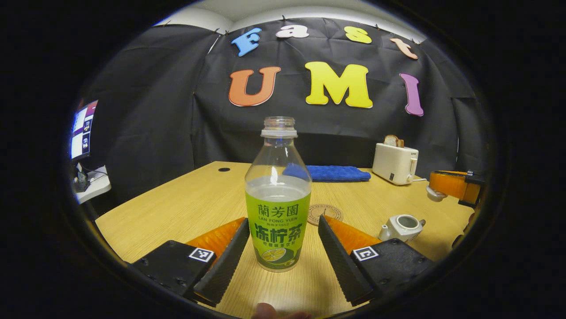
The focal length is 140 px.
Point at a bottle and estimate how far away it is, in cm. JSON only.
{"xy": [277, 176], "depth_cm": 11.3}
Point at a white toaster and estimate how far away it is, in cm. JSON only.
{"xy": [395, 158], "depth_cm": 41.0}
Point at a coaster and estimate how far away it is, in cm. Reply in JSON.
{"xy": [317, 209], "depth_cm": 28.5}
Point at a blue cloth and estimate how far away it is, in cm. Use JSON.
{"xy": [330, 173], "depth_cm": 48.7}
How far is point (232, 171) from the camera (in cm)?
58.7
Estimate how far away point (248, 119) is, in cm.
68.2
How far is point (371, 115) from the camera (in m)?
0.579
